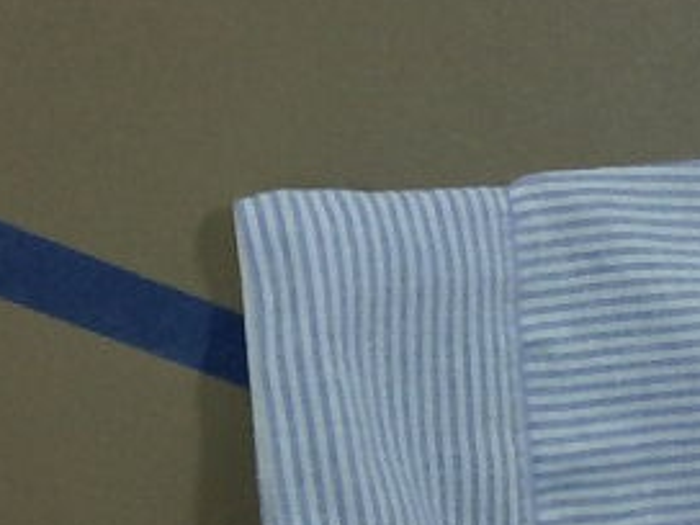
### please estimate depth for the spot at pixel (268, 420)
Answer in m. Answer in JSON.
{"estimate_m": 0.174}

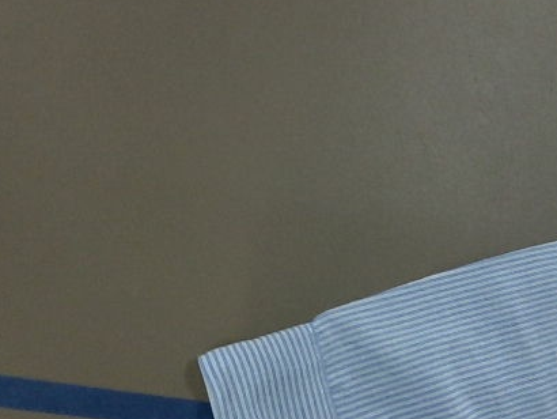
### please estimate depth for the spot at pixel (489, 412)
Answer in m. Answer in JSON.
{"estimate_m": 0.242}

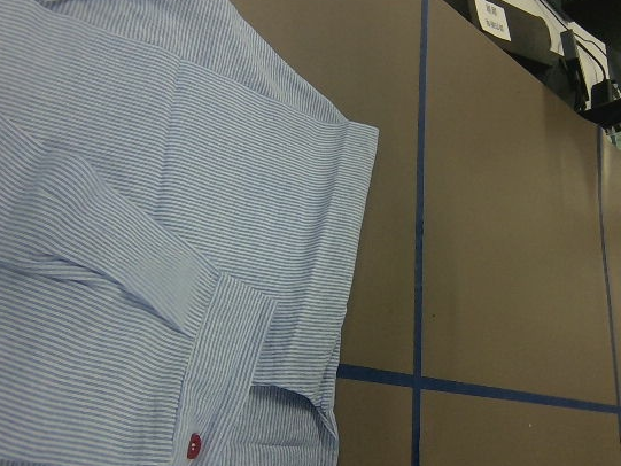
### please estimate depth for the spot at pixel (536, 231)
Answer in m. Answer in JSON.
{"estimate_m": 0.625}

